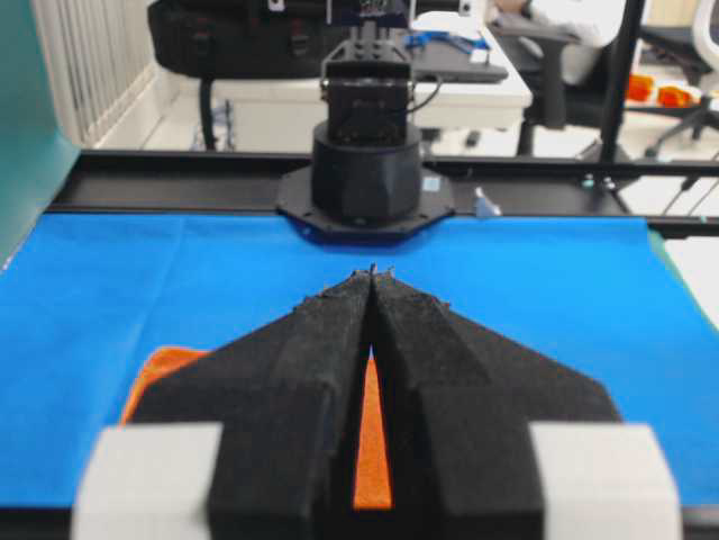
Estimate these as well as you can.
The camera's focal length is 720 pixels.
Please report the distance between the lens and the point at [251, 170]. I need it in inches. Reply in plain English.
Around 37.6 in.
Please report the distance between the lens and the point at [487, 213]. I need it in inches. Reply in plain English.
Around 33.2 in.
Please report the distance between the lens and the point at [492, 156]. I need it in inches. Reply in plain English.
Around 38.4 in.
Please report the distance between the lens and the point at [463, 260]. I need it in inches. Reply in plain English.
Around 29.8 in.
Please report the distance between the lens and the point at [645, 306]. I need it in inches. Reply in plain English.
Around 27.0 in.
